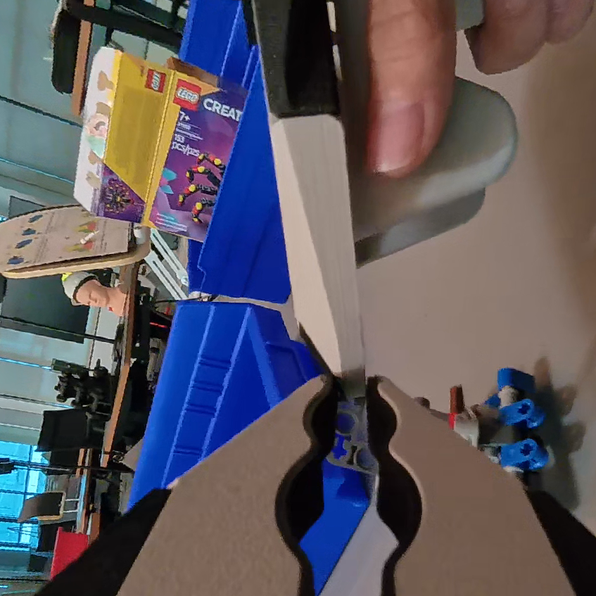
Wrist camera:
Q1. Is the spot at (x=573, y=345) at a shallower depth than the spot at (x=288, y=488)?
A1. No

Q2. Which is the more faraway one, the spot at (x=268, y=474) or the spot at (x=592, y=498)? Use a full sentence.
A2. Of the spot at (x=268, y=474) and the spot at (x=592, y=498), the more distant from the viewpoint is the spot at (x=592, y=498).

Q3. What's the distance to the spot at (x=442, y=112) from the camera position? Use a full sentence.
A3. Relative to the camera, the spot at (x=442, y=112) sits at a depth of 14.0 cm.

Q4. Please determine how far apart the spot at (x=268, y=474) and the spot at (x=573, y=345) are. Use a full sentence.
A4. Measured point to point, the spot at (x=268, y=474) and the spot at (x=573, y=345) are 15.1 cm apart.

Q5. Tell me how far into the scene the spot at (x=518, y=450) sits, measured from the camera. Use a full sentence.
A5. The distance between the lens and the spot at (x=518, y=450) is 17.7 cm.

